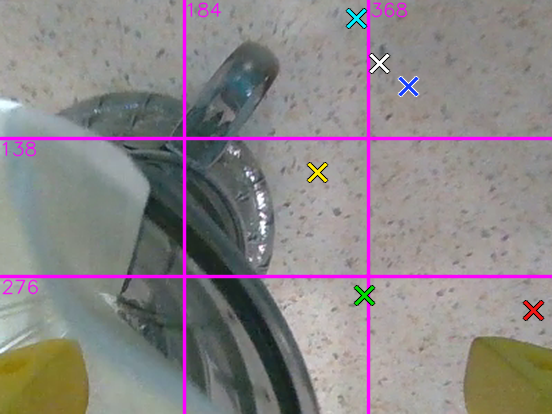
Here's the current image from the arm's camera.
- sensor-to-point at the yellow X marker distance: 0.24 meters
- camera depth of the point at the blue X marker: 0.24 meters
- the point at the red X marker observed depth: 0.26 meters
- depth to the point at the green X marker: 0.25 meters
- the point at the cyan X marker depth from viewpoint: 0.23 meters
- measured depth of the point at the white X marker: 0.24 meters
